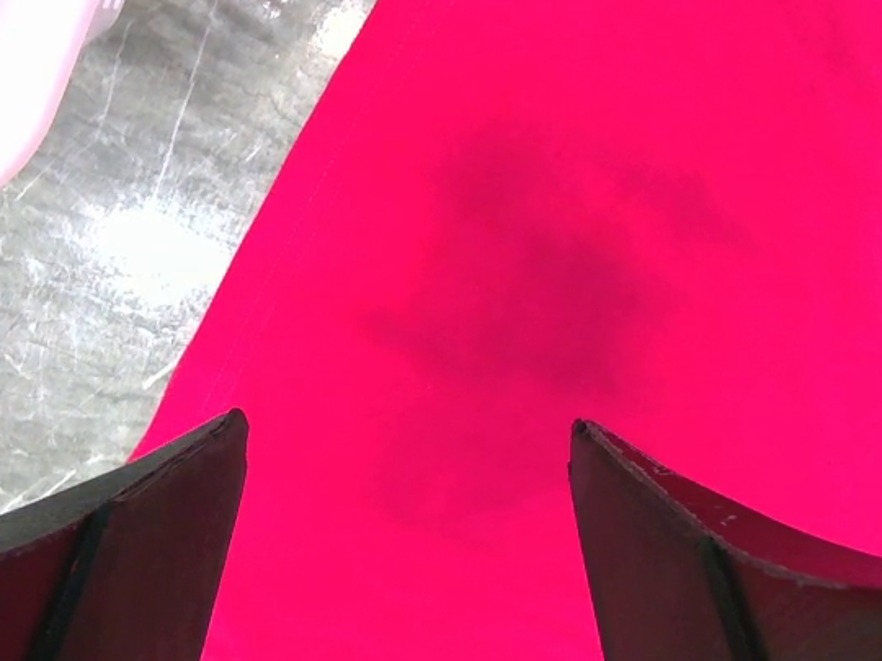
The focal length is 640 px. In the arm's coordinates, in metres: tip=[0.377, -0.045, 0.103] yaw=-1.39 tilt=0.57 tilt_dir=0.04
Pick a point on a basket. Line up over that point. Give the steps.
Basket: pixel (8, 72)
Where the gripper would land: (396, 324)
Error right in the image ≈ -0.068 m
Error up in the image ≈ 0.075 m
Image right, in the arm's axes = (cos(yaw), sin(yaw)) = (cos(-1.39), sin(-1.39)) = (0.180, -0.984)
Image up, in the arm's axes = (-sin(yaw), cos(yaw)) = (0.984, 0.180)
Move = error right × image right + error up × image up = -0.068 × (0.180, -0.984) + 0.075 × (0.984, 0.180) = (0.062, 0.080) m
Target = tip + move = (0.377, -0.045) + (0.062, 0.080) = (0.439, 0.035) m
Length of the move = √(0.062² + 0.080²) = 0.101 m
Lined up before the move (within 0.02 m)? 0.101 ≥ 0.02, so no
